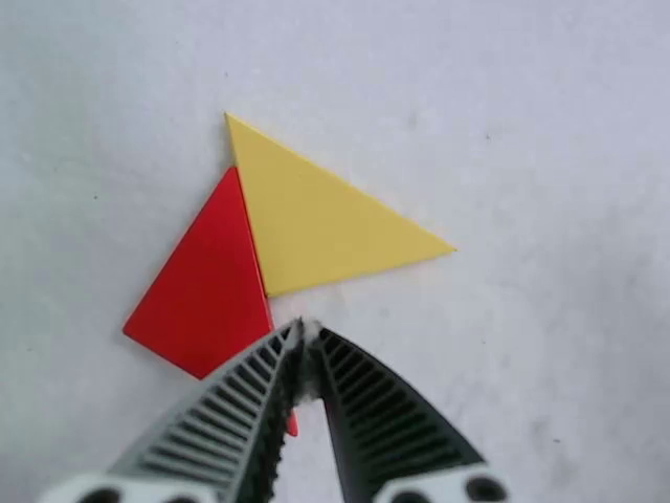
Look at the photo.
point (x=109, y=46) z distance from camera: 16.6 cm
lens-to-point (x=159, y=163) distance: 16.4 cm
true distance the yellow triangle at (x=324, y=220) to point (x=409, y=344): 5.0 cm
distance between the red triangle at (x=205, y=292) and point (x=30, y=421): 7.2 cm
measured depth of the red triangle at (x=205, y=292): 15.9 cm
